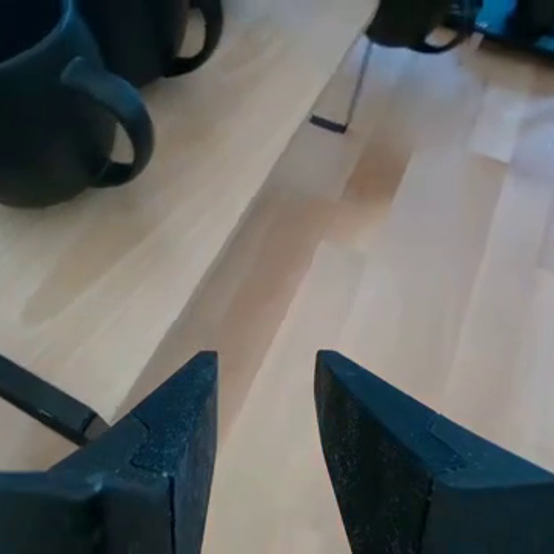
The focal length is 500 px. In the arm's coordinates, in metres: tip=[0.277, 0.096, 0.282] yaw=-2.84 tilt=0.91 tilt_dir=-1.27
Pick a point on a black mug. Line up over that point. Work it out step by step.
Black mug: at (14, 94)
Going straight down, the gripper lands at: (235, 526)
Error right in the picture: about -0.100 m
Error up in the picture: about 0.143 m
Picture right, in the arm's axes = (cos(yaw), sin(yaw)) = (cos(-2.84), sin(-2.84)) = (-0.955, -0.297)
Picture up, in the arm's axes = (-sin(yaw), cos(yaw)) = (0.297, -0.955)
Move = error right * picture right + error up * picture up = -0.100 * (-0.955, -0.297) + 0.143 * (0.297, -0.955) = (0.138, -0.107) m
Target = tip + move = (0.277, 0.096) + (0.138, -0.107) = (0.415, -0.011) m
Length of the move = sqrt(0.138^2 + (-0.107)^2) = 0.175 m
Lined up before the move (within 0.02 m)? 0.175 >= 0.02, so no
